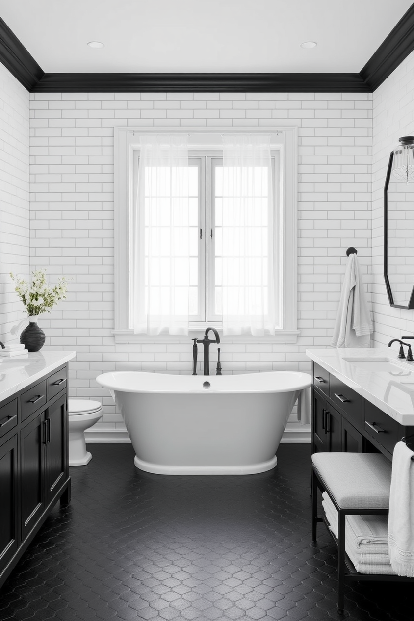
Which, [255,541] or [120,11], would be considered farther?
[120,11]

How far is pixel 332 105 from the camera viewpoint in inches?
198

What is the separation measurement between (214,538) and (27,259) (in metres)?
2.98

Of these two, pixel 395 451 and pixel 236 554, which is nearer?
pixel 395 451

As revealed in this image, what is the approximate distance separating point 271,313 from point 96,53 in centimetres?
252

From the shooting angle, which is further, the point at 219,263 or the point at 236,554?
the point at 219,263

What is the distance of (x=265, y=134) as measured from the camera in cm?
500

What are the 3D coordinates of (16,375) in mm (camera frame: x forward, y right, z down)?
(2957, -987, 335)

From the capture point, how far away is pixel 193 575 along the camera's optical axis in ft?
9.07

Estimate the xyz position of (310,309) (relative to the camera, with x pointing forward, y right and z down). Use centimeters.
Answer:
(510, 92, -1)

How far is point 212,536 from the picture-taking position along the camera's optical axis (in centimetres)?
319

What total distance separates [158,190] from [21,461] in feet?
9.46

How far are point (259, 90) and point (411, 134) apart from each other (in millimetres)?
1503

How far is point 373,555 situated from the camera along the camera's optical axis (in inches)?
92.5

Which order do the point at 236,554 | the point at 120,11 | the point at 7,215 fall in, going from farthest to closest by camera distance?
the point at 7,215 > the point at 120,11 > the point at 236,554

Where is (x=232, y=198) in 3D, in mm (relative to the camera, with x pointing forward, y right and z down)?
(5015, 221, -977)

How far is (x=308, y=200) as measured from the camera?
5.07 meters

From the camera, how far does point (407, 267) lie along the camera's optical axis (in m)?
4.02

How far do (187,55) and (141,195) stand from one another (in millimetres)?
1190

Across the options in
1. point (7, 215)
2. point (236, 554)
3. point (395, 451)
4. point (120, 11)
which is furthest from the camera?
point (7, 215)

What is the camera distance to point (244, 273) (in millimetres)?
4998

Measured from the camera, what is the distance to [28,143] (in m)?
4.99

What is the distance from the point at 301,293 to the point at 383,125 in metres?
1.54
